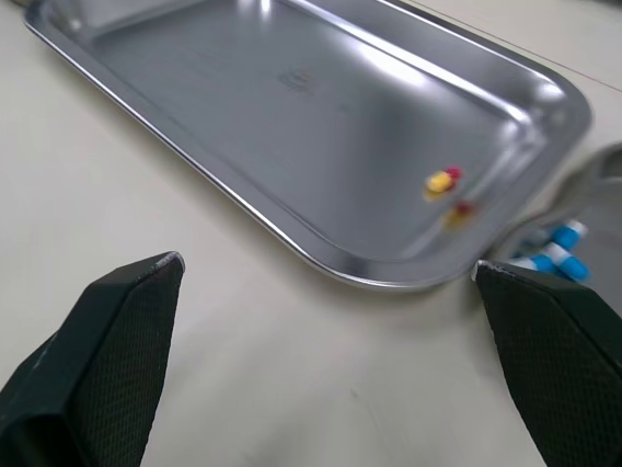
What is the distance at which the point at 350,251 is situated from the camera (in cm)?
19.2

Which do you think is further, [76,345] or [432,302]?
[432,302]

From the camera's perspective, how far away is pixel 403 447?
0.460 feet

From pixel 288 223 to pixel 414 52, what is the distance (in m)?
0.198

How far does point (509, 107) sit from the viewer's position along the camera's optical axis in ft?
0.875

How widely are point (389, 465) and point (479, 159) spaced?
17.7 centimetres

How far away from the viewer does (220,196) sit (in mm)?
205

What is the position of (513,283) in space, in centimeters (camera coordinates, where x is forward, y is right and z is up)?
(8.7, 4.1, -1.0)

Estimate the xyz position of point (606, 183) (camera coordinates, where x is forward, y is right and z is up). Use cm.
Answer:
(22.9, 15.7, 2.7)

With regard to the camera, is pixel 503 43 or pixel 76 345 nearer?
pixel 76 345

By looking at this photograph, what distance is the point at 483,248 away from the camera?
0.172m

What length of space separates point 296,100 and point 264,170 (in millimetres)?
68

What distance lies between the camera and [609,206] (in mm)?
224

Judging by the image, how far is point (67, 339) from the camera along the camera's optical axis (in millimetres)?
61

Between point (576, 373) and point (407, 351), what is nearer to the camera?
point (576, 373)

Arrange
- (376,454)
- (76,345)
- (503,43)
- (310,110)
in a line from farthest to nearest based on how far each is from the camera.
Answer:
(503,43) > (310,110) > (376,454) > (76,345)

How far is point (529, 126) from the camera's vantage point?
26.0 cm

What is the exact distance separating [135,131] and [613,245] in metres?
0.253

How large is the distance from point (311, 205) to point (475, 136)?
0.122m

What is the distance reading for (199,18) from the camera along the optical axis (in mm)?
317

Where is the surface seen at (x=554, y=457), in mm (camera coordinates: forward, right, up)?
(73, 42, -39)

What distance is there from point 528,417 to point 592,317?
0.97 inches

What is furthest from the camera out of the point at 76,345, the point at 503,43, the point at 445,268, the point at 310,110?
the point at 503,43
